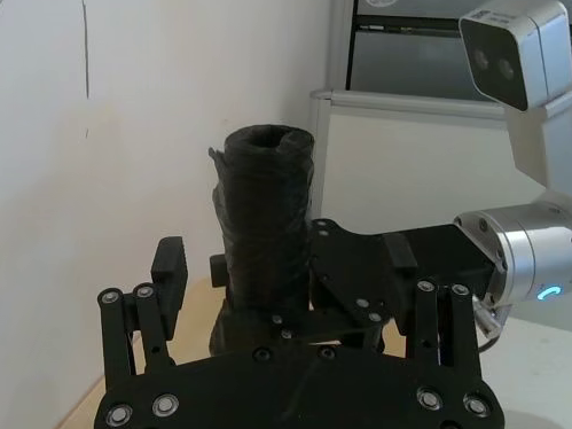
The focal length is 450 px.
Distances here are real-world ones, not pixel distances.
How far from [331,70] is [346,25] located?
0.273 ft

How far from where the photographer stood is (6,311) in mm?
255

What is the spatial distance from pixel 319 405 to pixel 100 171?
24.9cm

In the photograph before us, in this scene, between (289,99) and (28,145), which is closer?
(28,145)

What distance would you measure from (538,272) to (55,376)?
12.14 inches

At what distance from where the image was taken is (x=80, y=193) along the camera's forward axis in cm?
29.2

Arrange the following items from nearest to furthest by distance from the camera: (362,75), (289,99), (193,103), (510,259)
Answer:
(510,259)
(193,103)
(289,99)
(362,75)

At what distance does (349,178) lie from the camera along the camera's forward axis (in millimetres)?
748

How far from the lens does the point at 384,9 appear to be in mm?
832

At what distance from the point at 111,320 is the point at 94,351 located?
0.231 metres

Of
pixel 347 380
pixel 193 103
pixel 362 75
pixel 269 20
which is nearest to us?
pixel 347 380

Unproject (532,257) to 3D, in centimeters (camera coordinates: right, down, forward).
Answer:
(12.8, 2.2, 23.7)

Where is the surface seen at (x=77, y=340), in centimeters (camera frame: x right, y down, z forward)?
(-15.0, 9.0, 32.1)

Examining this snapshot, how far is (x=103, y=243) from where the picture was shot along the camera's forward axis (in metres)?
0.327

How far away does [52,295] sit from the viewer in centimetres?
28.8

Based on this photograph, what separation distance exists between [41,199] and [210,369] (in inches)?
7.63

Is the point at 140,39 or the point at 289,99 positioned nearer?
the point at 140,39

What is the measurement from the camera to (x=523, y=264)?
9.26 inches

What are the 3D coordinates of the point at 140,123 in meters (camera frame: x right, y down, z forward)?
(-0.110, -0.069, 0.335)

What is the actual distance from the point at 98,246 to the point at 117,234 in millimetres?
22

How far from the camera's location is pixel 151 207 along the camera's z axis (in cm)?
38.0

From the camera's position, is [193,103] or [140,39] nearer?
[140,39]

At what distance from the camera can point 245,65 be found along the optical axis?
1.652 feet
